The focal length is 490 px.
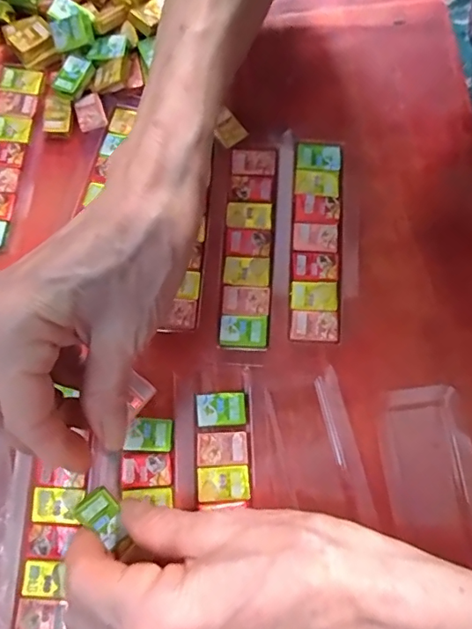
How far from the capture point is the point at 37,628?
0.758ft

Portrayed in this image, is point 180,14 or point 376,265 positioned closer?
point 180,14

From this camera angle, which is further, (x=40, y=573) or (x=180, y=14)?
(x=40, y=573)

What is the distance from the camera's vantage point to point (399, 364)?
0.882ft

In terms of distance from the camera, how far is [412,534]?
248mm

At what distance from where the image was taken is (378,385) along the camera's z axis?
0.266 meters

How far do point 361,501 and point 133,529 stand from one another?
0.388ft

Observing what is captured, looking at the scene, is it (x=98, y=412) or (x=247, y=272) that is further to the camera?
(x=247, y=272)

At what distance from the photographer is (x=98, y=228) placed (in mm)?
178

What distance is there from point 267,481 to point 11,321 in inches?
6.11

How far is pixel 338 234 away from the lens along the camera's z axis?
0.280m

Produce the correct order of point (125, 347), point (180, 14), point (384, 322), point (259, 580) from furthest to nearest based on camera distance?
point (384, 322)
point (180, 14)
point (125, 347)
point (259, 580)

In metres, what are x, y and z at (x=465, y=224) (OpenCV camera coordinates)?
(0.134, -0.053, 0.291)

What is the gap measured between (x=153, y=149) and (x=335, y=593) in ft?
0.561

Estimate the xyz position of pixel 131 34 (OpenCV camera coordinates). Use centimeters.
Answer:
(-6.5, -17.3, 30.4)

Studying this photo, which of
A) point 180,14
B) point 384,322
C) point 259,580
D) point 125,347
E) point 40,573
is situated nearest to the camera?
point 259,580

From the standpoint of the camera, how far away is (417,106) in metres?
0.312

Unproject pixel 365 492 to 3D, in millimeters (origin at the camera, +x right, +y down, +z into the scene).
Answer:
(67, 92, 255)

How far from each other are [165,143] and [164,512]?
0.491ft

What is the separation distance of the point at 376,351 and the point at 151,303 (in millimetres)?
141

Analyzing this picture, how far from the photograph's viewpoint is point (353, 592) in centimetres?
16.6

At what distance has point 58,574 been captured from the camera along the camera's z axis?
0.237 metres

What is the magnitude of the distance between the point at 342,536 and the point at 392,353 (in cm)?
12.2
